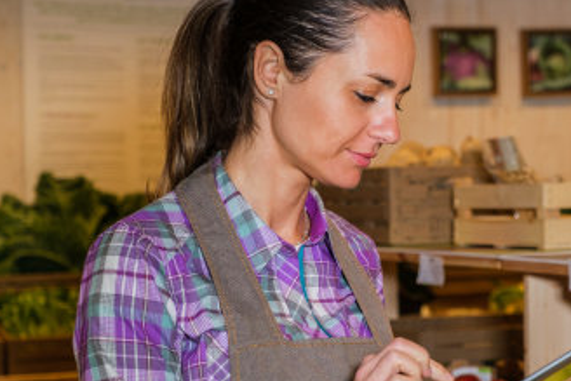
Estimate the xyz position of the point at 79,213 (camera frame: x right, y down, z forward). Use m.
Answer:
(-0.91, 0.10, 5.62)

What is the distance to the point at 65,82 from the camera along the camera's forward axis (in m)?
6.01

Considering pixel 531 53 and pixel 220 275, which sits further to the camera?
pixel 531 53

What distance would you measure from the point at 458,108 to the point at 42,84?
216 cm

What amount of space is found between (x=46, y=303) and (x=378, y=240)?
4.91 feet

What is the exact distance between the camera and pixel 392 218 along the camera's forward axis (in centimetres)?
378

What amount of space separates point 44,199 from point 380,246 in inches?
93.9

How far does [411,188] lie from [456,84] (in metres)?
2.92

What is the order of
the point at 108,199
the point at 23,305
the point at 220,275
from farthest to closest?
1. the point at 108,199
2. the point at 23,305
3. the point at 220,275

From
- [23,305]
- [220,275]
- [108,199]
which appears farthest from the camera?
[108,199]

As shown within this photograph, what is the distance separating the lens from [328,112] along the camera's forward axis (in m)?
1.64

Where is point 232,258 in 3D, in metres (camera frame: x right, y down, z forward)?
(-0.07, 0.09, 1.63)

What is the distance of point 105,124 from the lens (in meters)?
6.07

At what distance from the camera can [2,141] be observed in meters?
5.95

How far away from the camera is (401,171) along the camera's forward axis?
12.6 ft

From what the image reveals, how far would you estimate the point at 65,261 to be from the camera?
5.44 metres

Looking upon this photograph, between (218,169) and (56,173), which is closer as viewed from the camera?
(218,169)

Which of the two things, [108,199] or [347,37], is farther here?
[108,199]

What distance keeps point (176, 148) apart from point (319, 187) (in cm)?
253

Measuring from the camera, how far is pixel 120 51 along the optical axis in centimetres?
611

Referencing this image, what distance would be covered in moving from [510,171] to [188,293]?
2.30 metres

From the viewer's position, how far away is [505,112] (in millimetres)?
6765

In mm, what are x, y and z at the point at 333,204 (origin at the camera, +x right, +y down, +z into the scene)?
(158, 46, 4143)
